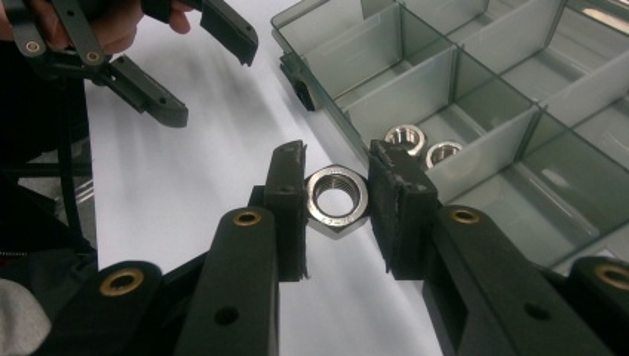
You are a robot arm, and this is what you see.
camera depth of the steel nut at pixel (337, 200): 176 mm.
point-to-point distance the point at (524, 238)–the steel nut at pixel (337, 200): 89 mm.
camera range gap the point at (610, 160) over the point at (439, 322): 41 mm.
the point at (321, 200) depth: 178 mm.
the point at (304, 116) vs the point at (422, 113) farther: The point at (304, 116).
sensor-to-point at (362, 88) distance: 210 mm.
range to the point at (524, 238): 142 mm.
